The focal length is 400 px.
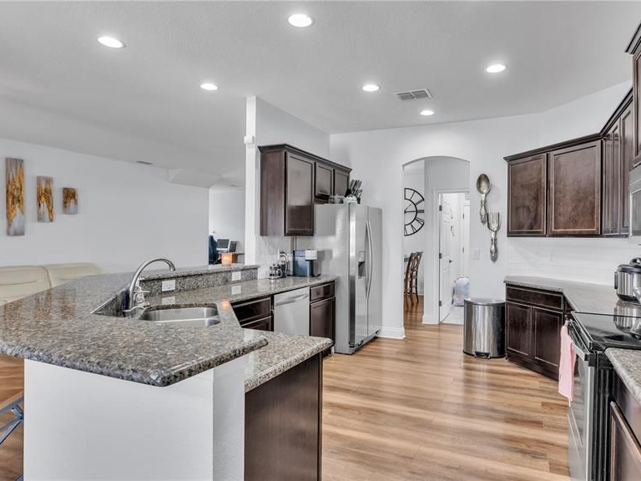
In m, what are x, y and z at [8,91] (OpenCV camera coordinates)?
(-2.95, -1.42, 4.12)

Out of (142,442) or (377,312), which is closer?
(142,442)

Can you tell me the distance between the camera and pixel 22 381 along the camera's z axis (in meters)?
1.97

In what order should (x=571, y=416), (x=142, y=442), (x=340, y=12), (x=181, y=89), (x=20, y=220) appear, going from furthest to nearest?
(x=20, y=220) > (x=181, y=89) > (x=340, y=12) > (x=571, y=416) > (x=142, y=442)

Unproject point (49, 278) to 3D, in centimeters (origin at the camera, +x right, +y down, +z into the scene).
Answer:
(-377, 53, 601)

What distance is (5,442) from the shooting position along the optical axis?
2.53 meters

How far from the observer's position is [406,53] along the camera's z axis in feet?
9.79

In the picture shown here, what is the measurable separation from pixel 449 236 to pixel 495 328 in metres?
3.11

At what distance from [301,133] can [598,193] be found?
3.23m

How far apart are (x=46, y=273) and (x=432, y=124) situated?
224 inches

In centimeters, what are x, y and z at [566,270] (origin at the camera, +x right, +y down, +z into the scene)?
(260, 32, 401)

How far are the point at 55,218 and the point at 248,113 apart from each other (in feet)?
13.3

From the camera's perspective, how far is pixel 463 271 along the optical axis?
790cm

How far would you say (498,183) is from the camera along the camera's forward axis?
4.54 meters

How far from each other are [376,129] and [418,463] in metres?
4.02

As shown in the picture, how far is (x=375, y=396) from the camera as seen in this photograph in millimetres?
3226

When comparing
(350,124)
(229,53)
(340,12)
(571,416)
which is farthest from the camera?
(350,124)

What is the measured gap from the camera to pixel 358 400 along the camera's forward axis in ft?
10.4

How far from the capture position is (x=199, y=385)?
3.24 feet

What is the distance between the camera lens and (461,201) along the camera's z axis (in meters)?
7.49

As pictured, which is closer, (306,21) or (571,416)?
(571,416)

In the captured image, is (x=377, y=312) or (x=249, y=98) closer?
(x=249, y=98)

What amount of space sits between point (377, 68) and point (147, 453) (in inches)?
122
